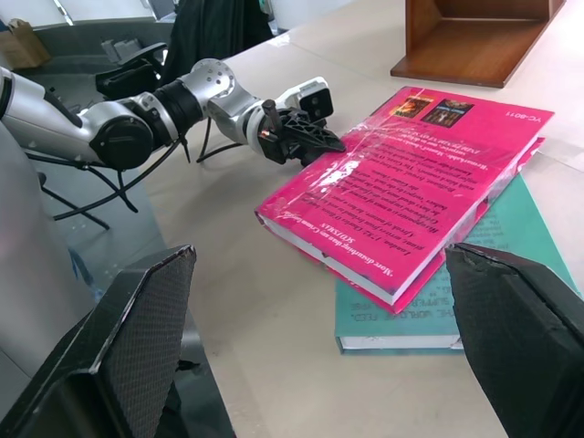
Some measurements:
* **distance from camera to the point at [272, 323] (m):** 0.317
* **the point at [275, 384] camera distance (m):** 0.281
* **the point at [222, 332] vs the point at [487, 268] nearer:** point at [487, 268]
